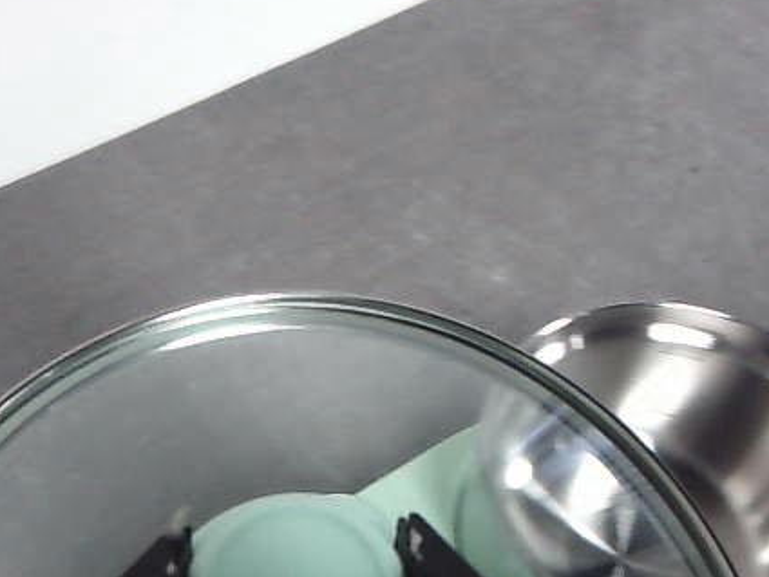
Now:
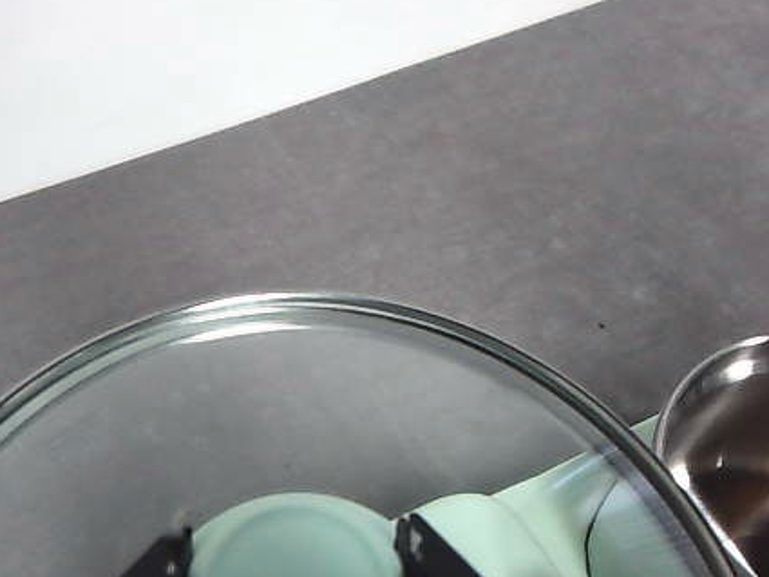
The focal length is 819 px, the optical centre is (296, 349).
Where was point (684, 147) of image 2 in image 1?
[532, 128]
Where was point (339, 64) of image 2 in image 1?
[189, 77]
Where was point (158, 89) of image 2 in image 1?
[0, 120]
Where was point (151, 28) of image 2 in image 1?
out of view
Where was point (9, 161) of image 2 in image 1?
out of view
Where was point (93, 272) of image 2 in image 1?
out of view
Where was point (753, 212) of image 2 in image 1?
[601, 184]
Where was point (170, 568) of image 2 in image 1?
on the gripper
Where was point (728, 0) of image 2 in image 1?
out of view
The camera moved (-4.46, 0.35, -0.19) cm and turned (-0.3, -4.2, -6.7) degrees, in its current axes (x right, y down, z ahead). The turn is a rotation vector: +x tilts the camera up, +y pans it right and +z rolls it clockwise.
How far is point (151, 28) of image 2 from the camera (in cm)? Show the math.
Match in image 1: out of view, so can't triangulate
Depth by eye ≈ 55.2 cm
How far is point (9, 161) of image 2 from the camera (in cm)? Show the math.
Match in image 1: out of view, so can't triangulate
Depth by eye ≈ 58.1 cm
